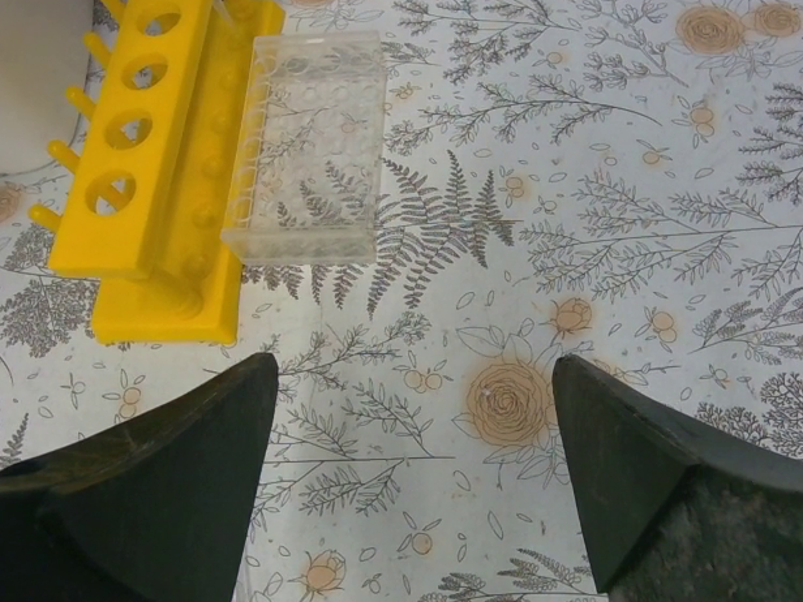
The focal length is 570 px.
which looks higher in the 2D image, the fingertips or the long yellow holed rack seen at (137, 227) The long yellow holed rack seen at (137, 227).
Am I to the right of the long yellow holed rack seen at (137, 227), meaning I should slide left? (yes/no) Yes.
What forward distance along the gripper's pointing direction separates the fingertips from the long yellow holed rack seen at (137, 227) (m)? 0.085 metres.
